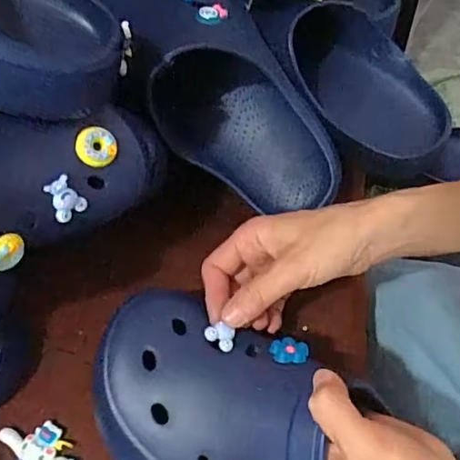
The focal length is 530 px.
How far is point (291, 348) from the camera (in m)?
0.337
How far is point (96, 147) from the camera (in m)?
0.323
